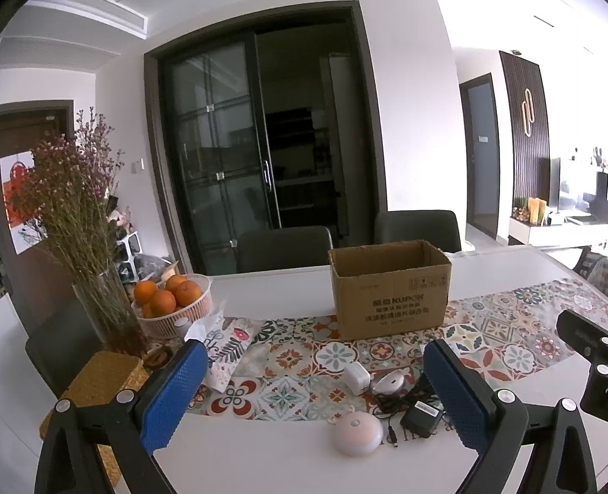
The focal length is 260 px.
<question>Give the depth of point (313,459) relative to the camera.
[a] 0.42 m
[b] 0.28 m</question>
<answer>[b] 0.28 m</answer>
<question>Which of these two is further from the camera: point (409,302), point (167,145)?
[a] point (167,145)
[b] point (409,302)</question>
<answer>[a] point (167,145)</answer>
<question>In the actual world, point (211,296) is how far from point (282,230)?
[a] 0.60 m
[b] 0.37 m
[c] 0.23 m
[d] 0.14 m</question>
<answer>[b] 0.37 m</answer>
<question>does point (374,185) sit closer to the lens than point (475,201) does
[a] Yes
[b] No</question>
<answer>[a] Yes</answer>
<question>what depth is point (282,230) at
[a] 1.96 m
[b] 3.95 m
[c] 0.48 m
[d] 0.97 m</question>
<answer>[d] 0.97 m</answer>
<question>Is the camera more than 1 m away from point (211,296)?
[a] No
[b] Yes</question>
<answer>[a] No</answer>
